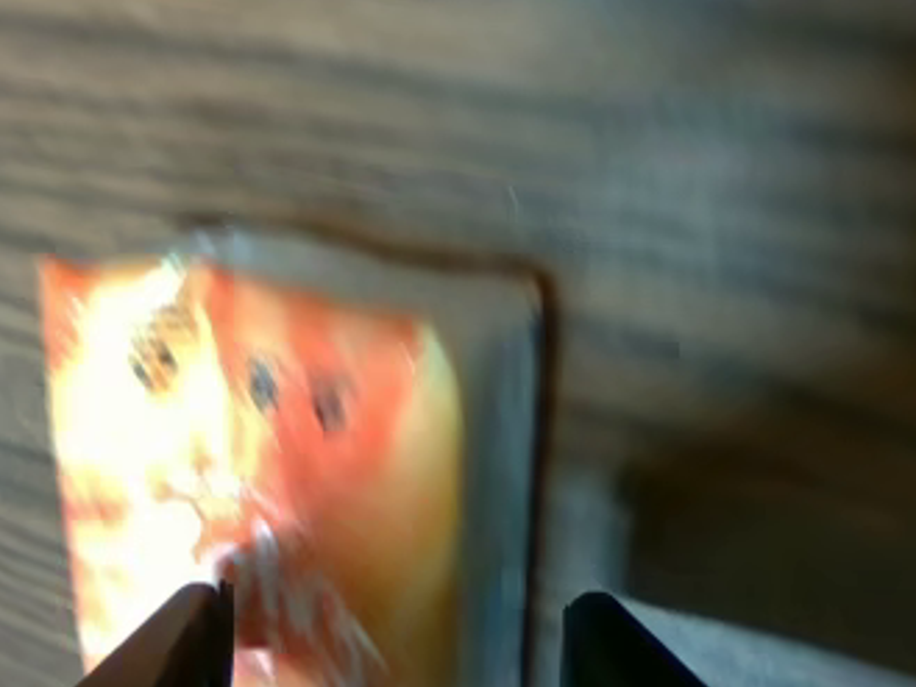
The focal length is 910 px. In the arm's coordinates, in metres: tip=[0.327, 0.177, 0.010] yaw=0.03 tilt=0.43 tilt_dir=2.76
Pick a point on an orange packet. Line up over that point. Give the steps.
Orange packet: pixel (329, 490)
Spot straight below the gripper: (424, 604)
Gap right in the image ≈ -0.012 m
Gap up in the image ≈ 0.012 m
Image right, in the arm's axes = (cos(yaw), sin(yaw)) = (cos(0.03), sin(0.03)) = (1.000, 0.030)
Image up, in the arm's axes = (-sin(yaw), cos(yaw)) = (-0.030, 1.000)
Move = gap right × image right + gap up × image up = -0.012 × (1.000, 0.030) + 0.012 × (-0.030, 1.000) = (-0.012, 0.012) m
Goal = tip + move = (0.327, 0.177) + (-0.012, 0.012) = (0.315, 0.189) m
Distance to move = √((-0.012)² + 0.012²) = 0.017 m
Already lined up (within 0.02 m)? 0.017 < 0.02, so yes
